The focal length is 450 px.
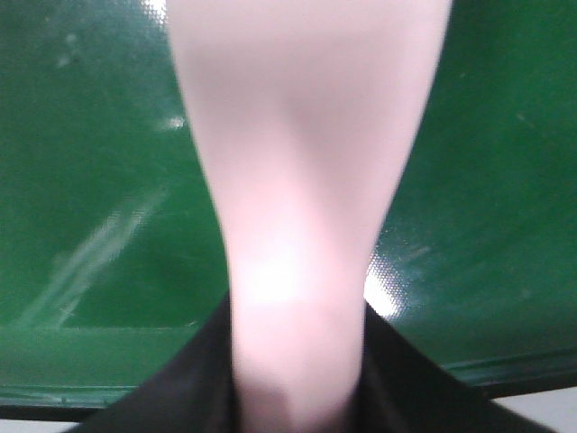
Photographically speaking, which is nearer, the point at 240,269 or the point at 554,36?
the point at 240,269

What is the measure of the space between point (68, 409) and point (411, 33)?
19.5cm

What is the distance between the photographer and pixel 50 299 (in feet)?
0.543

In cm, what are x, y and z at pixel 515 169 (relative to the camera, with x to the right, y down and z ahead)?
(7.2, -1.0, 14.3)

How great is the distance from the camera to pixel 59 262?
0.521 ft

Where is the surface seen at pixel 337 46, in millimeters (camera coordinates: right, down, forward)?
(8, -26, 76)

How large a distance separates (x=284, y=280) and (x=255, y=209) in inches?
0.56

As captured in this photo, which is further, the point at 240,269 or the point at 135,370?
the point at 135,370

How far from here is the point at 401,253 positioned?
15.6 centimetres

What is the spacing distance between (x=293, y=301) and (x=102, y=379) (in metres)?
0.124

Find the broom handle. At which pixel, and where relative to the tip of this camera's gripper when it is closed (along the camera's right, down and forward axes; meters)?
(306, 180), offset (0.003, -0.034, -0.041)

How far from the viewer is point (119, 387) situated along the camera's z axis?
0.609 ft

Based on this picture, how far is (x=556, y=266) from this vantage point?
15.8 cm

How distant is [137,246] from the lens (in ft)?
0.511

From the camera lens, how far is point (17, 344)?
0.175 meters

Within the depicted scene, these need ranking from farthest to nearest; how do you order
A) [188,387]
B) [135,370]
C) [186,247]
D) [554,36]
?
1. [135,370]
2. [186,247]
3. [554,36]
4. [188,387]

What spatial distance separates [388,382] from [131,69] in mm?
108

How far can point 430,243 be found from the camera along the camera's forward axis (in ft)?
0.507
